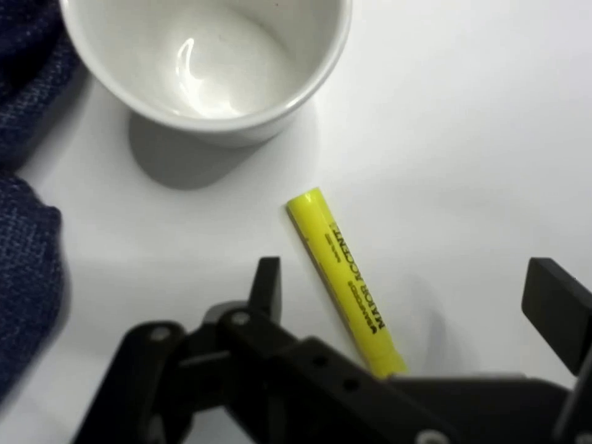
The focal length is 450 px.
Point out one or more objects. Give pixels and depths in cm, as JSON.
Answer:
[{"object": "yellow marker", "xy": [346, 283], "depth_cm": 22.5}, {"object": "mug", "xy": [211, 71], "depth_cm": 23.3}]

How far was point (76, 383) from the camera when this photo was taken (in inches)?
9.15

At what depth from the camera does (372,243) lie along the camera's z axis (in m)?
0.24

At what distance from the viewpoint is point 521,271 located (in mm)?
248

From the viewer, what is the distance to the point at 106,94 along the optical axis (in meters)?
0.23

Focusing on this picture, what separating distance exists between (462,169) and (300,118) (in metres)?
0.09

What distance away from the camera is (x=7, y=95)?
201 millimetres

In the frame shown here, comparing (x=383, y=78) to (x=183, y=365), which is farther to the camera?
(x=383, y=78)

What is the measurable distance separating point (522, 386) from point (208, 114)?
189 mm

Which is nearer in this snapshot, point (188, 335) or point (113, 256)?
point (188, 335)

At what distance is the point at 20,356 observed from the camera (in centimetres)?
21.4

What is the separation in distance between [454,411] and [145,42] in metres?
0.20

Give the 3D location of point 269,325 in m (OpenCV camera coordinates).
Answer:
(-0.006, 0.026, 0.113)

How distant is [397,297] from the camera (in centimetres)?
24.3

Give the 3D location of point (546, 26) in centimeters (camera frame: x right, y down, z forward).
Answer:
(14.1, -11.0, 25.0)

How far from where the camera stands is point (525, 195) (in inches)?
9.79

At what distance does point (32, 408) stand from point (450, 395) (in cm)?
22.3

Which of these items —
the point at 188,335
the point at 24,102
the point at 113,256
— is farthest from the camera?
the point at 113,256
